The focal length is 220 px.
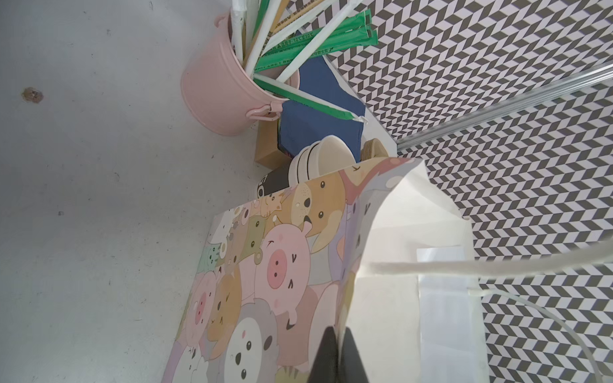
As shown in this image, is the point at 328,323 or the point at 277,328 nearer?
the point at 328,323

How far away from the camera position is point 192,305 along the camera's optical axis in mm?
246

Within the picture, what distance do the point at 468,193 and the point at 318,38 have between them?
0.73 meters

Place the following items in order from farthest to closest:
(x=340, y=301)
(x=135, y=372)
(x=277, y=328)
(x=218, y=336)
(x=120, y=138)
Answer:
(x=120, y=138), (x=135, y=372), (x=218, y=336), (x=277, y=328), (x=340, y=301)

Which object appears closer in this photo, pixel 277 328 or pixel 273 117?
pixel 277 328

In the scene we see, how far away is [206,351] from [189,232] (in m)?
0.14

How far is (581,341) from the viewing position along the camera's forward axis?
45.7cm

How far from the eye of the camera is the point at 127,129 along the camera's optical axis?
0.26 meters

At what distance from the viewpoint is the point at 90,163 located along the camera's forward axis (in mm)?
238

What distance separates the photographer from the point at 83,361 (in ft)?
0.67

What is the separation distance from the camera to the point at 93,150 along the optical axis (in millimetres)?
241

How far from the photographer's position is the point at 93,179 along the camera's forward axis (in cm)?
23.6

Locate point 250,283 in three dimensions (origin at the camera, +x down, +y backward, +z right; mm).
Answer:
(65, -166, -40)

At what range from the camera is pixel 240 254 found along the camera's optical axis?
19.8 centimetres

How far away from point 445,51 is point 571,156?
17.77 inches

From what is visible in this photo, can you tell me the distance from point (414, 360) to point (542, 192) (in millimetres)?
723

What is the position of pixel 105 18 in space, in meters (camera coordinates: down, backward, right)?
(-0.170, -0.275, -0.211)

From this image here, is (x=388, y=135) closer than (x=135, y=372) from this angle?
No

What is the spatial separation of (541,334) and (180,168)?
92.6 centimetres

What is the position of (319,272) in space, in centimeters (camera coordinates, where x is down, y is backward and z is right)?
(4.1, -11.6, 0.7)

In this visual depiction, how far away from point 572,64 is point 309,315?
0.90m

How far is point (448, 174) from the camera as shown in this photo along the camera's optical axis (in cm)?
77.1

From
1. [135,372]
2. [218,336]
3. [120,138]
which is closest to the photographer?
[218,336]
